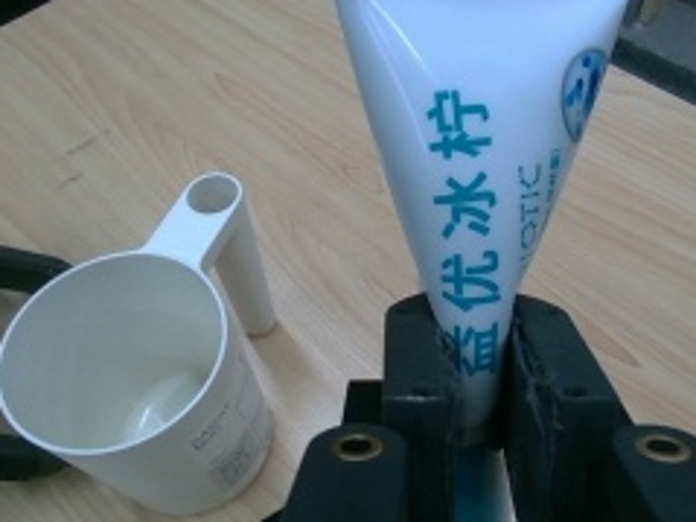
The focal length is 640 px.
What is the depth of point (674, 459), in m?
0.068
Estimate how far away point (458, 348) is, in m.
0.090
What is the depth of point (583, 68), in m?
0.074
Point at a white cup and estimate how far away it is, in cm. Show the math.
Pixel: (126, 383)
Edges: (95, 261), (249, 480)
Span in the image = √((249 − 95)² + (480 − 261)²) = 268 px
Actual span ≈ 10.7 cm
Depth = focal length × actual span ÷ span in the image = 640 × 10.7 ÷ 268 = 25.6 cm
